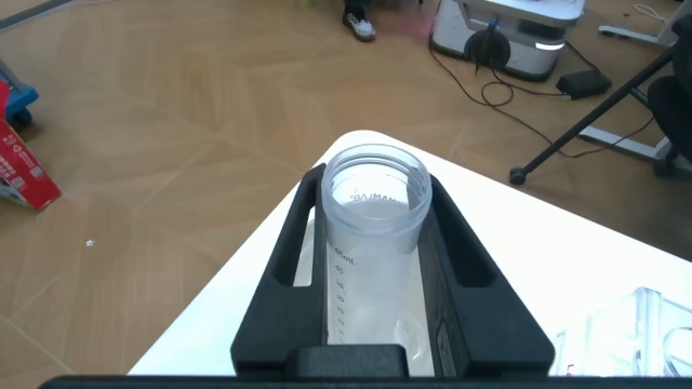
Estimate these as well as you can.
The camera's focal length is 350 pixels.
Could you estimate how far the spot at pixel (117, 307) is from the camera, in cm?
=> 89.7
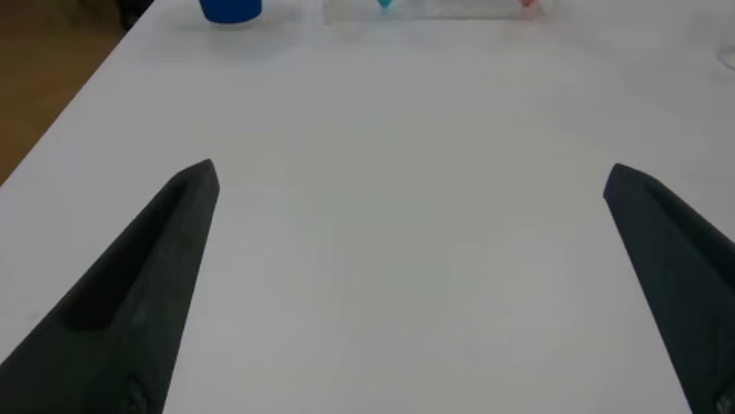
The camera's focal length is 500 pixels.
Could you estimate how far the spot at pixel (339, 223) is from the camera, in cm?
=> 30.3
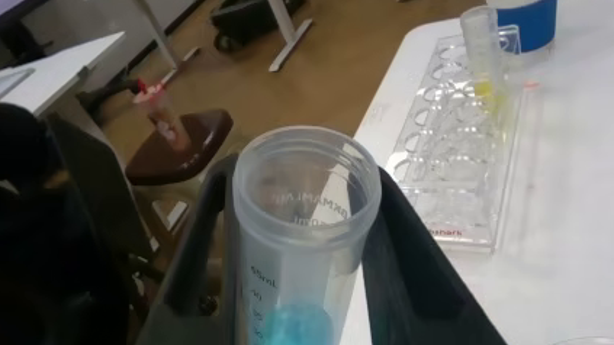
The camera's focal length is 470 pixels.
Could you estimate how far the spot at pixel (134, 31) is from the camera, in cm?
=> 364.1
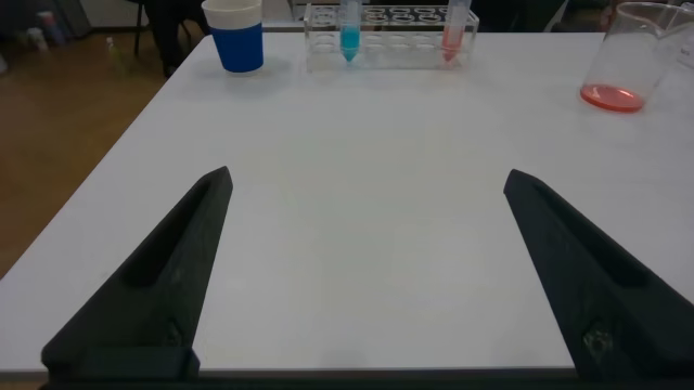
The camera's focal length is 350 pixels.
Could you estimate how far the spot at pixel (42, 92) is from the camera, in cm?
=> 199.9
